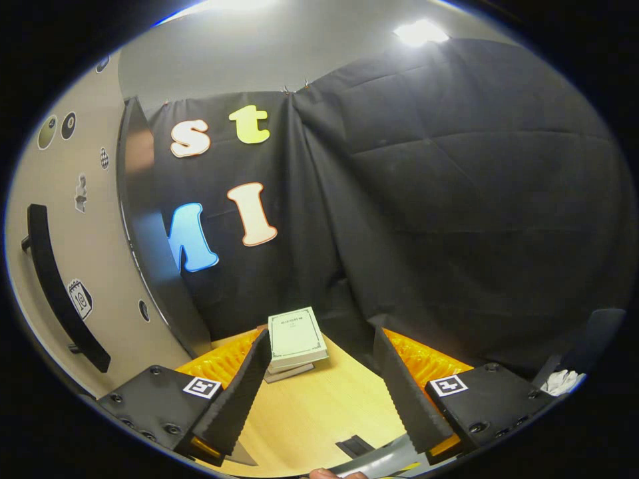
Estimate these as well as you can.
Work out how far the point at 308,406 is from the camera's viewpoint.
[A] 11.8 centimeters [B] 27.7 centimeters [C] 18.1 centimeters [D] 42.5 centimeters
[D] 42.5 centimeters
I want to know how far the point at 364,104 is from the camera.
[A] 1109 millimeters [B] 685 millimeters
[B] 685 millimeters
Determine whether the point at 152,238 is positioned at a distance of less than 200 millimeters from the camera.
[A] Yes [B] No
[B] No
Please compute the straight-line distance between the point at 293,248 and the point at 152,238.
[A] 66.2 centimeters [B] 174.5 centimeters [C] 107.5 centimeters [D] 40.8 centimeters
[A] 66.2 centimeters
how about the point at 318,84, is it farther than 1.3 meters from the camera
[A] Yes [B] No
[B] No
